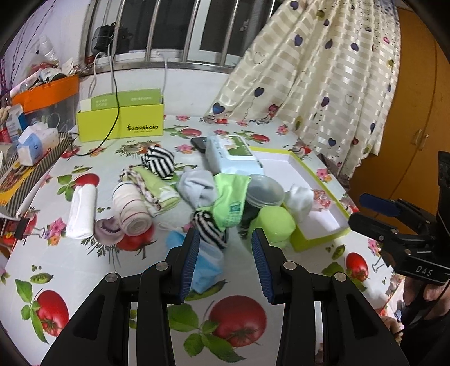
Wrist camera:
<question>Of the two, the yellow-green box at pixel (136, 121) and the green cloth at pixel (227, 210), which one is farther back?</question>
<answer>The yellow-green box</answer>
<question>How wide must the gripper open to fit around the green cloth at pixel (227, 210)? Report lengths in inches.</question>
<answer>1.6 inches</answer>
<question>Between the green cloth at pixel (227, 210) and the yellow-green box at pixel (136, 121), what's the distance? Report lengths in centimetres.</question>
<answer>37.3 centimetres</answer>
